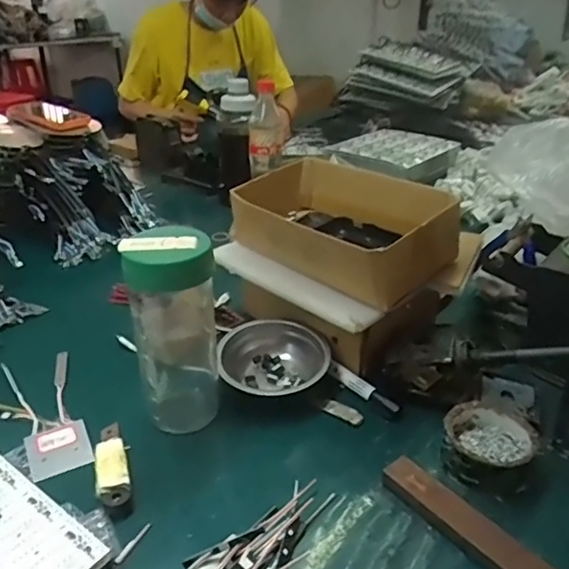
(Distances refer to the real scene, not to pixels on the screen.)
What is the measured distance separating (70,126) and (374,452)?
0.87 meters

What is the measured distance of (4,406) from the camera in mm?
604

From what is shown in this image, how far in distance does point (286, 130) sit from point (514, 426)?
3.942 ft

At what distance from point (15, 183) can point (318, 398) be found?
696 mm

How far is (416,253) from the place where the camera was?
616 millimetres

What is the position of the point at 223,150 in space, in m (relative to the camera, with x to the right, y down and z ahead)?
(-0.118, -0.260, 1.088)

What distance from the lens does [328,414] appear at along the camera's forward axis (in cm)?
60.4

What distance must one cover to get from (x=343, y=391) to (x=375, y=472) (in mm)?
112

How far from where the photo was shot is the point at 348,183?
768 mm

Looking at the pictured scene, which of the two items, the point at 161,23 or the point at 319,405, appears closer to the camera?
the point at 319,405

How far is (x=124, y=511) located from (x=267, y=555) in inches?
5.29

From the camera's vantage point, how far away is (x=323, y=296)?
2.066 feet

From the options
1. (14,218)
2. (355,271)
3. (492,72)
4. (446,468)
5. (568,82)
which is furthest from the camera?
(492,72)

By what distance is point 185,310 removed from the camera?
2.041 ft

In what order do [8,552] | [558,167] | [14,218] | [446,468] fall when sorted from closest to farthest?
[8,552]
[446,468]
[558,167]
[14,218]

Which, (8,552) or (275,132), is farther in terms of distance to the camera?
(275,132)

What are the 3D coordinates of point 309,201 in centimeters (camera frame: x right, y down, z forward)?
(3.6, -12.0, 81.1)

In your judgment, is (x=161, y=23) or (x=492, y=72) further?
(x=492, y=72)

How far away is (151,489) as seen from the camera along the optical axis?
24.56 inches

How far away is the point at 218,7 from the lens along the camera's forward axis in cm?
142.2

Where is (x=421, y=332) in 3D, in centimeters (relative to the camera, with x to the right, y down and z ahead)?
(16.3, 5.7, 66.6)

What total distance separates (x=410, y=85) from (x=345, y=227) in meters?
1.24

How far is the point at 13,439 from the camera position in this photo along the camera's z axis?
56.4 centimetres
